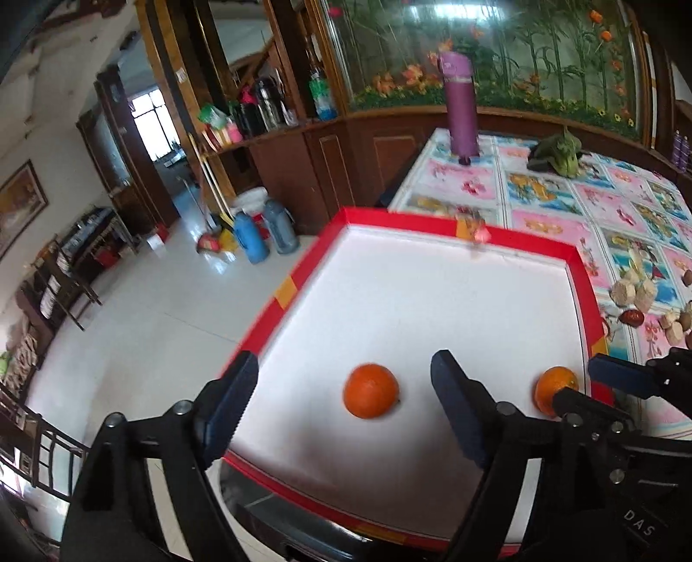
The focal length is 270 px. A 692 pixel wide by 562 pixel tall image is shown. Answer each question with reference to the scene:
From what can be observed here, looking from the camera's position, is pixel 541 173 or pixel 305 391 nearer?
pixel 305 391

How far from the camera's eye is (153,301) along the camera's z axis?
1726mm

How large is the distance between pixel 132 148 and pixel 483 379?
3.720 metres

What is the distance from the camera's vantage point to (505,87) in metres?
0.842

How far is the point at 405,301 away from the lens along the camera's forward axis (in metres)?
0.216

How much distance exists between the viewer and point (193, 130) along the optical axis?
1495 mm

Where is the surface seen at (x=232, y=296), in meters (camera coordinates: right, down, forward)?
(-0.674, 0.071, 1.521)

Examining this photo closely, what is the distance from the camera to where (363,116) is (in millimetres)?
1180

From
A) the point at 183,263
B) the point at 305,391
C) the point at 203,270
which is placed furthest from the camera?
the point at 183,263

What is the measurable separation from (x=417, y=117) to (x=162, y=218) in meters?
3.170

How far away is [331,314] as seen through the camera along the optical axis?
0.220 metres

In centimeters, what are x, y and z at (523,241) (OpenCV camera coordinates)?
(18.0, -4.4, 21.9)

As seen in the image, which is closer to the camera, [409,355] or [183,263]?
[409,355]

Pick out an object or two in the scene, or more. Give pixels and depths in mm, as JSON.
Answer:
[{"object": "purple bottle", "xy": [460, 108], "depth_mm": 391}, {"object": "floor", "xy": [151, 311], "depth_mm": 1629}]

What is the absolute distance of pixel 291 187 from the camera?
60.33 inches

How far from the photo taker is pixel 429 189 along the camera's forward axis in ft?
1.179

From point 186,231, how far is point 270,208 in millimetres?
1675

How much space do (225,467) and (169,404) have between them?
1279 mm
